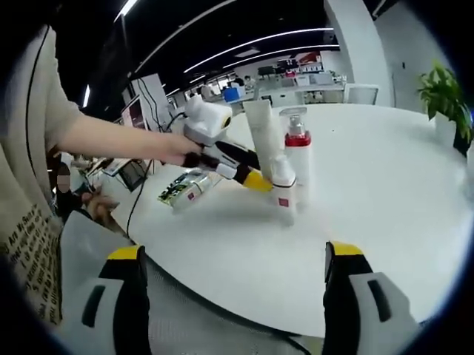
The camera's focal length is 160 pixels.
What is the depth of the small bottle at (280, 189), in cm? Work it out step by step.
Actual span ≈ 3.2 cm
Opposite edges: (271, 190), (294, 189)
Apparent span = √((294 - 271)² + (190 - 189)²) = 23 px
Distance = focal length × actual span / apparent span = 160 × 3.2 / 23 = 22.3 cm
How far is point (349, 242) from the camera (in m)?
0.17
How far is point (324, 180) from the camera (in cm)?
29.7
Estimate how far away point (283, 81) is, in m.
3.44
